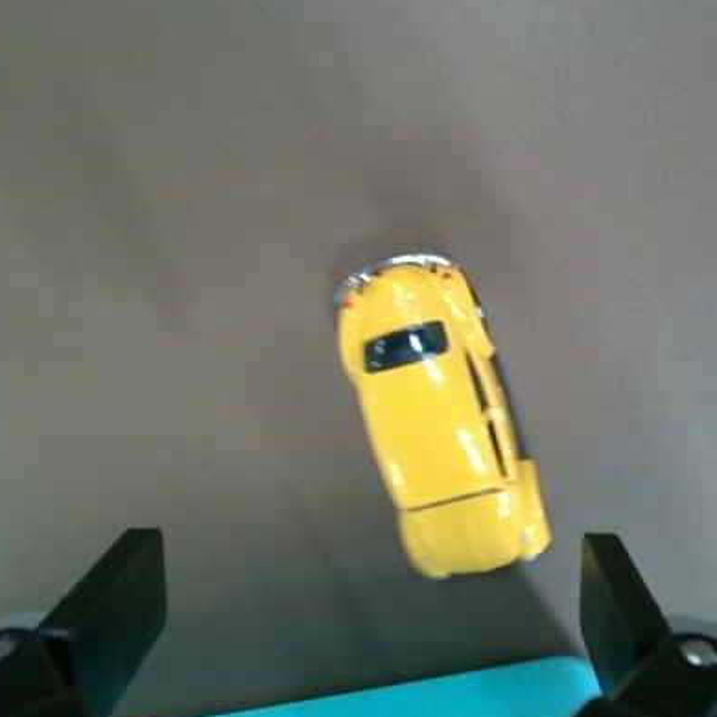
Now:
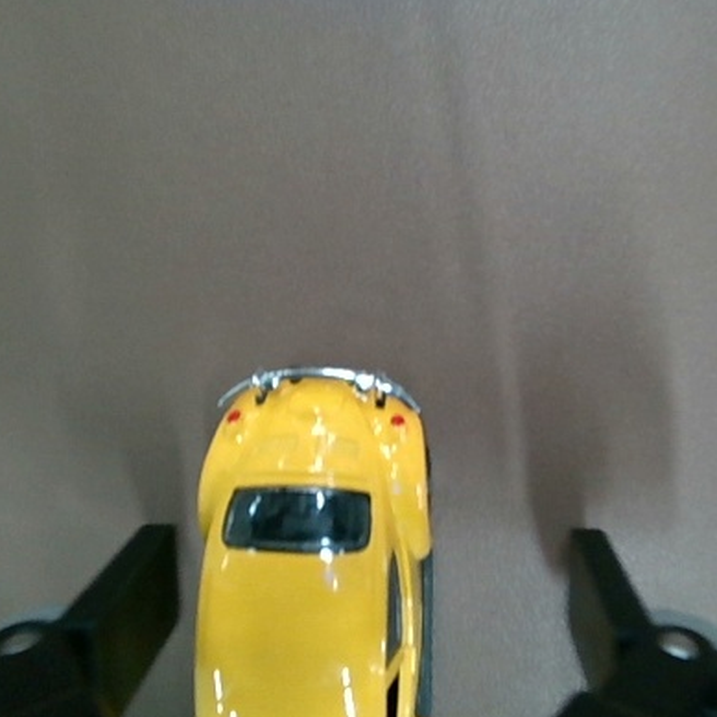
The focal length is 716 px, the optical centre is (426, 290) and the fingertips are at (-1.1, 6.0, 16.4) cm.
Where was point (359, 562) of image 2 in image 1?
[447, 359]
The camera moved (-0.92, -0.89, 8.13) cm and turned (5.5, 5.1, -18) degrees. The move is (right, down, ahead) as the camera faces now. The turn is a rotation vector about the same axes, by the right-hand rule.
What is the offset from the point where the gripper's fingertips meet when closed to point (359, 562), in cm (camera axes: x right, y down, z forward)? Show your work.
In image 1: (447, 359)
Lens distortion: small
With the camera's turn undone = (447, 359) rotated by (-5.5, -5.1, 18) degrees = (350, 422)
Shift in y = 422 − 562 = -140 px
Pixels from centre = 422 − 290 = 132 px
Depth = (focal length × move down − pixels from centre × move ahead) ÷ shift = (716 × (-0.89) − 132 × 8.13) ÷ (-140) = (-637.24 − 1073.16) ÷ (-140) = -1710.4 ÷ (-140) = 12.2 cm
Right of the camera = (x − centre x) × depth ÷ focal length = (359 − 426) × 12.2 ÷ 716 = -1.1 cm
Down from the camera = (y − centre y) × depth ÷ focal length = (562 − 290) × 12.2 ÷ 716 = 4.6 cm
Offset = (right, down, depth) − fingertips = (-1.1, 4.6, 12.2) − (-1.1, 6.0, 16.4) = (0.0, -1.4, -4.2) cm
If I closed now, would that point be between the fingertips? maybe
